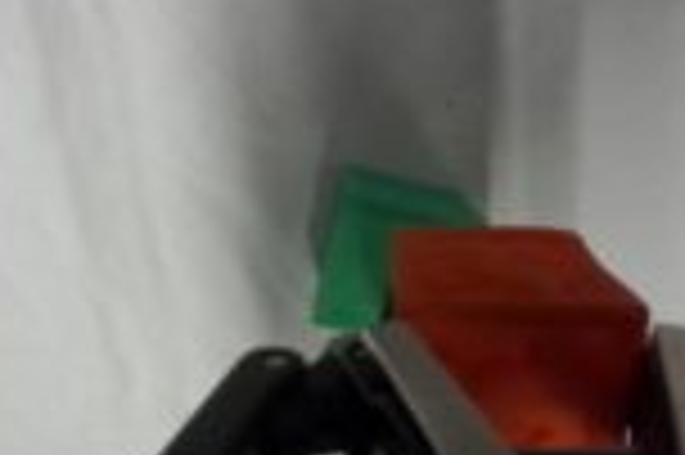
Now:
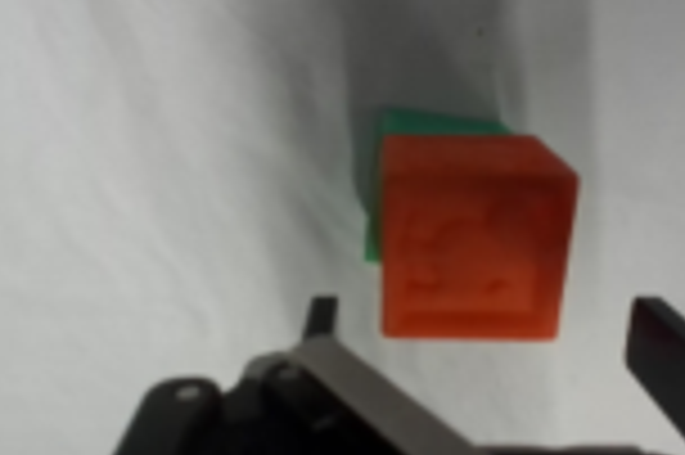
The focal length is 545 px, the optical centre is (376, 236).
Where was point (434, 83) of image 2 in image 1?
[404, 152]
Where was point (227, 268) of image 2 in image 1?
[165, 317]
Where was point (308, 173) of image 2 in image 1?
[264, 227]
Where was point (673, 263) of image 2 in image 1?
hidden
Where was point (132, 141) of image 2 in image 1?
[80, 174]
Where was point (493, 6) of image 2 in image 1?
[469, 85]
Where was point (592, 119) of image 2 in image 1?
[556, 206]
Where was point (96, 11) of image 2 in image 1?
[61, 36]
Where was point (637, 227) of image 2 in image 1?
hidden
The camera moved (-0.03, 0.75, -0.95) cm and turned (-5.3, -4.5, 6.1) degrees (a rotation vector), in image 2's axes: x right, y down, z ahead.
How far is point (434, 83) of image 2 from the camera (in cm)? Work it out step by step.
Match in image 1: (404, 152)
Lens distortion: small
Corrected for the turn = (404, 152) rotated by (5.3, 4.5, -6.1) degrees = (436, 94)
Shift in y = 94 - 83 = 11 px
Pixels from centre = 94 - 236 = -142 px
Depth = (focal length * move down - pixels from centre * move ahead) / shift = (545 * 0.75 - (-142) * (-0.95)) / 11 = (408.75 - 134.9) / 11 = 273.85 / 11 = 24.9 cm
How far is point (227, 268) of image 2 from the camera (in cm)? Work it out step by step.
Match in image 1: (165, 317)
Lens distortion: small
Corrected for the turn = (165, 317) rotated by (5.3, 4.5, -6.1) degrees = (222, 284)
Shift in y = 284 - 268 = 16 px
Pixels from centre = 284 - 236 = 48 px
Depth = (focal length * move down - pixels from centre * move ahead) / shift = (545 * 0.75 - 48 * (-0.95)) / 16 = (408.75 - (-45.6)) / 16 = 454.35 / 16 = 28.4 cm
